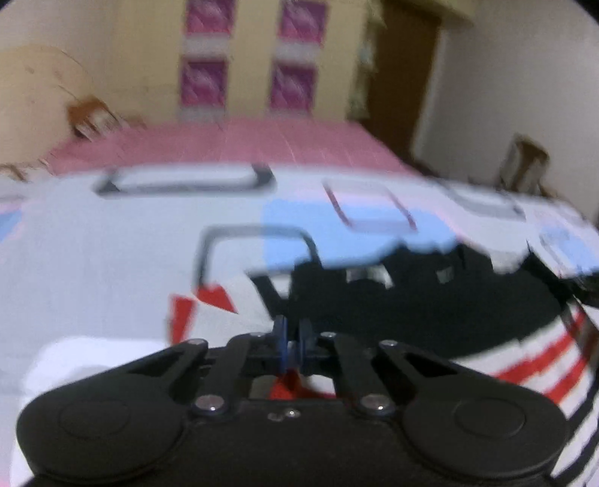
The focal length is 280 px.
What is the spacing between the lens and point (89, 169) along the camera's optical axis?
91.1 centimetres

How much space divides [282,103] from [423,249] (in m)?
2.235

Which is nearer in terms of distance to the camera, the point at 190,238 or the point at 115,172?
the point at 190,238

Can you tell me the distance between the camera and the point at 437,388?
60 millimetres

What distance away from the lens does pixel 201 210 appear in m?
0.282

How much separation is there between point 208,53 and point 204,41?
0.122 metres

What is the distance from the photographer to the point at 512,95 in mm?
1761

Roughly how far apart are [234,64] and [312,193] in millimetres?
2104

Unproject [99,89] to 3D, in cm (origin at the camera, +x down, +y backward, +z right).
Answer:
(-112.2, -141.0, -141.1)

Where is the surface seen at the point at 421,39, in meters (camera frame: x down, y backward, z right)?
(-2.297, -2.336, 1.364)

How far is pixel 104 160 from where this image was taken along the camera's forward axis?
1017mm

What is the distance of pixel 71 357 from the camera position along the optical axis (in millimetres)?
123

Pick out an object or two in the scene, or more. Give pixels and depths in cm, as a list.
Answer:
- small garment [432, 312]: 20.2 cm

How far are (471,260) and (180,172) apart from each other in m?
0.381

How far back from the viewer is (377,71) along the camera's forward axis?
8.246 ft

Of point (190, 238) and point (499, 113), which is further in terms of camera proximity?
point (499, 113)

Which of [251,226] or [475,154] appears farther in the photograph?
[475,154]

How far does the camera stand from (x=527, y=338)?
0.583 feet
